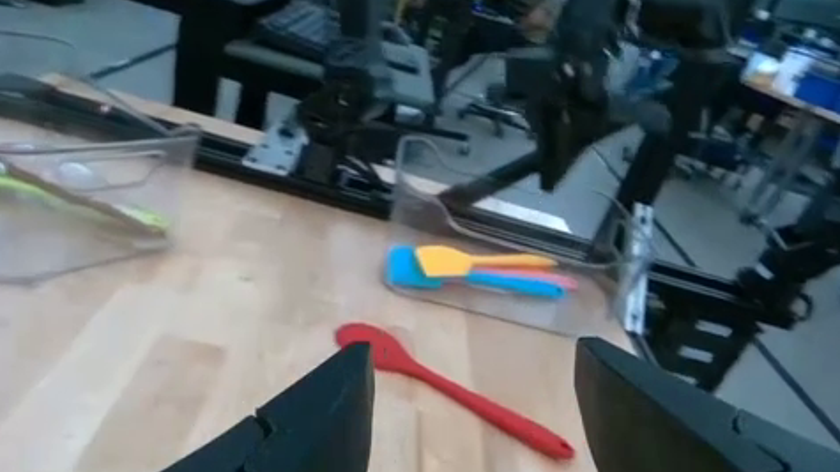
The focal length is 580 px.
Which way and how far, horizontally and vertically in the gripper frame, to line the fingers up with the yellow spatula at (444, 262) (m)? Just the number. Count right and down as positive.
[0.015, 0.137]
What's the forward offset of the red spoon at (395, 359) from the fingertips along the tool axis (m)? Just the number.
0.294
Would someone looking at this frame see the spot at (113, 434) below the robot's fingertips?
yes
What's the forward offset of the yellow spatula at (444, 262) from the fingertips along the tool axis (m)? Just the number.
0.424
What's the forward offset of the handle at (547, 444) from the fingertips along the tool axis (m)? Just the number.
0.237
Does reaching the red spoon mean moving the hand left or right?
left
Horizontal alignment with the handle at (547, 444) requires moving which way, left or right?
right
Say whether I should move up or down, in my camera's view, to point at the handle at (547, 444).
down
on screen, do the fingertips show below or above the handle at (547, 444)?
above
